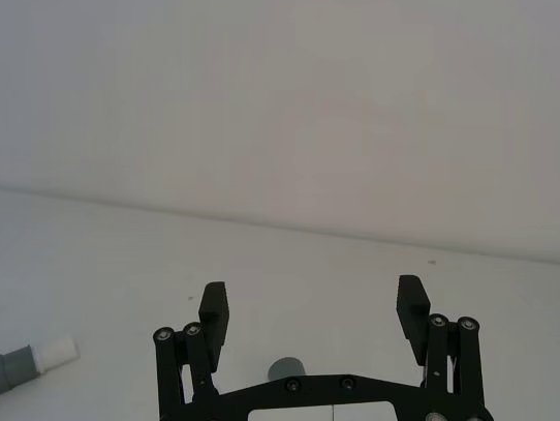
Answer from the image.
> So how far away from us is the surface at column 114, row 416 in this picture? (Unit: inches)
The surface at column 114, row 416 sits about 12.0 in away.
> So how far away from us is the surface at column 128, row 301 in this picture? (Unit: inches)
The surface at column 128, row 301 sits about 15.9 in away.
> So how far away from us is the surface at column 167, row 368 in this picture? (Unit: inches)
The surface at column 167, row 368 sits about 5.1 in away.
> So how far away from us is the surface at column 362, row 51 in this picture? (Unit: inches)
The surface at column 362, row 51 sits about 17.9 in away.
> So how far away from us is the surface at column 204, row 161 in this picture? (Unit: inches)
The surface at column 204, row 161 sits about 22.7 in away.
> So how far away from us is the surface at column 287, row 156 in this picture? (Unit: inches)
The surface at column 287, row 156 sits about 21.3 in away.
